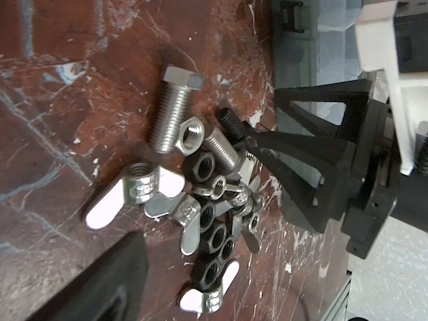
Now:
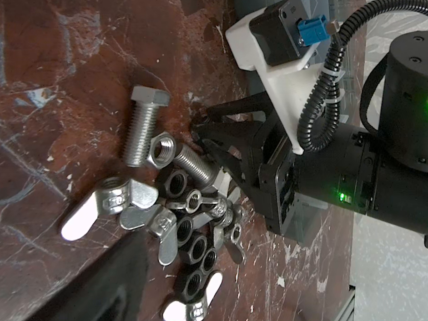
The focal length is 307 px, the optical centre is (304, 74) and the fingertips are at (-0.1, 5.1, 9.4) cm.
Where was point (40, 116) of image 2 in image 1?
[68, 93]
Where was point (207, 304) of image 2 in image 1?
[222, 293]
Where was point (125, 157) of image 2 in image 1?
[154, 143]
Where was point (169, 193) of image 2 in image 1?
[197, 177]
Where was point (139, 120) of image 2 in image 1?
[169, 103]
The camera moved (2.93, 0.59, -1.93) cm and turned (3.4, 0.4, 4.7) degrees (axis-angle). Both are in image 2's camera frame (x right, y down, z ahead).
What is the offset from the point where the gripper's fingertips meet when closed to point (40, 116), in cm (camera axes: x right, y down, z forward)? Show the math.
Match in image 1: (68, 93)
Lens distortion: small
Without the rotation = (68, 93) rotated by (-3.4, -0.4, -4.7) degrees = (66, 131)
Disparity in x = 66 − 40 = 26 px
Pixels from centre = 66 − 304 = -238 px
Depth = (focal length × move right − pixels from centre × move ahead) / disparity = (307 × 2.93 − (-238) × (-1.93)) / 26 = (899.51 − 459.34) / 26 = 440.17 / 26 = 16.9 cm
Right of the camera = (x − centre x) × depth / focal length = (40 − 304) × 16.9 / 307 = -14.5 cm
Down from the camera = (y − centre y) × depth / focal length = (116 − 74) × 16.9 / 307 = 2.3 cm
From the fingertips = (right, down, depth) − fingertips = (-14.5, 2.3, 16.9) − (-0.1, 5.1, 9.4) = (-14.4, -2.8, 7.5) cm
Would closing now pinch that exact spot? no
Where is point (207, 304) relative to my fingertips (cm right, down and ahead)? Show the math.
Match in image 1: (222, 293)
Lens distortion: small
Without the rotation = (222, 293) rotated by (-3.4, -0.4, -4.7) degrees = (236, 329)
Disparity in x = 236 − 207 = 29 px
Pixels from centre = 236 − 304 = -68 px
Depth = (focal length × move right − pixels from centre × move ahead) / disparity = (307 × 2.93 − (-68) × (-1.93)) / 29 = (899.51 − 131.24) / 29 = 768.27 / 29 = 26.5 cm
Right of the camera ≈ -8.4 cm
Down from the camera ≈ 18.6 cm
From the fingertips = (right, down, depth) − fingertips = (-8.4, 18.6, 26.5) − (-0.1, 5.1, 9.4) = (-8.3, 13.5, 17.1) cm
Would closing now pinch that exact spot? no
